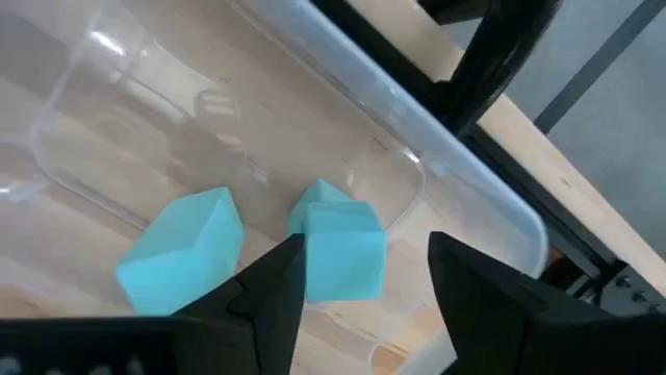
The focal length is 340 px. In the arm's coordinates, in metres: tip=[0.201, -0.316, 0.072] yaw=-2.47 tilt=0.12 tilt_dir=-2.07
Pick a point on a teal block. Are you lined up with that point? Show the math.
Teal block: pixel (323, 192)
Spot straight below the gripper: (362, 223)
Error right in the image ~ -0.012 m
Error up in the image ~ -0.003 m
Image right, in the arm's axes = (cos(yaw), sin(yaw)) = (cos(-2.47), sin(-2.47)) = (-0.783, -0.622)
Image up, in the arm's axes = (-sin(yaw), cos(yaw)) = (0.622, -0.783)
Move = error right * image right + error up * image up = -0.012 * (-0.783, -0.622) + (-0.003) * (0.622, -0.783) = (0.008, 0.010) m
Goal = tip + move = (0.201, -0.316) + (0.008, 0.010) = (0.209, -0.306) m
Length of the move = sqrt(0.008**2 + 0.010**2) = 0.013 m
Lined up (within 0.02 m)? 0.013 < 0.02, so yes
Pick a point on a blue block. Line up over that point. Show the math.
Blue block: pixel (179, 261)
Spot straight below the gripper: (362, 223)
Error right in the image ~ -0.066 m
Error up in the image ~ -0.010 m
Image right, in the arm's axes = (cos(yaw), sin(yaw)) = (cos(-2.47), sin(-2.47)) = (-0.783, -0.622)
Image up, in the arm's axes = (-sin(yaw), cos(yaw)) = (0.622, -0.783)
Move = error right * image right + error up * image up = -0.066 * (-0.783, -0.622) + (-0.010) * (0.622, -0.783) = (0.045, 0.049) m
Goal = tip + move = (0.201, -0.316) + (0.045, 0.049) = (0.246, -0.267) m
Length of the move = sqrt(0.045**2 + 0.049**2) = 0.067 m
Lined up before the move (within 0.02 m)? 0.067 >= 0.02, so no
